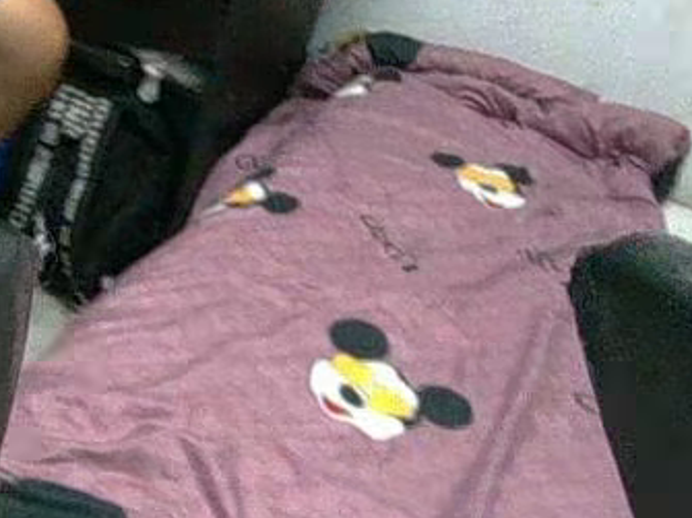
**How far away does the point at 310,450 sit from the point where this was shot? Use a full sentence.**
Looking through the camera, the point at 310,450 is about 602 millimetres away.

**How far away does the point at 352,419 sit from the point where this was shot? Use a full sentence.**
Looking through the camera, the point at 352,419 is about 646 millimetres away.

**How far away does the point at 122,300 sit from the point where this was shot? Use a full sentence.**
Looking through the camera, the point at 122,300 is about 690 millimetres away.

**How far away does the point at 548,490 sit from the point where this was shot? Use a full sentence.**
Looking through the camera, the point at 548,490 is about 649 millimetres away.

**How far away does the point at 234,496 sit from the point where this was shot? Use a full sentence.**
Looking through the camera, the point at 234,496 is about 543 millimetres away.

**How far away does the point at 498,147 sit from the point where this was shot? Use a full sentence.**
Looking through the camera, the point at 498,147 is about 1182 millimetres away.

